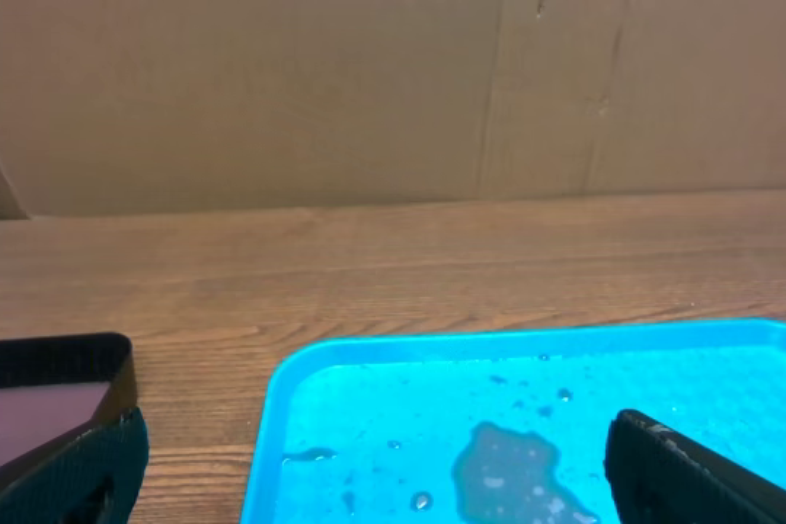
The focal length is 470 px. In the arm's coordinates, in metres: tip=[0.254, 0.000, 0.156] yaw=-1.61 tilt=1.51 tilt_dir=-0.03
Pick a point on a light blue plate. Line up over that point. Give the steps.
Light blue plate: at (380, 401)
Where the gripper would land: below the picture
Error right in the picture ≈ 0.002 m
Error up in the picture ≈ 0.164 m
Picture right, in the arm's axes = (cos(yaw), sin(yaw)) = (cos(-1.61), sin(-1.61)) = (-0.039, -0.999)
Picture up, in the arm's axes = (-sin(yaw), cos(yaw)) = (0.999, -0.039)
Move = error right × picture right + error up × picture up = 0.002 × (-0.039, -0.999) + 0.164 × (0.999, -0.039) = (0.164, -0.008) m
New position = tip + move = (0.254, 0.000) + (0.164, -0.008) = (0.418, -0.008) m
Length of the move = √(0.164² + (-0.008)²) = 0.164 m
Already lined up (within 0.02 m)? 0.164 ≥ 0.02, so no
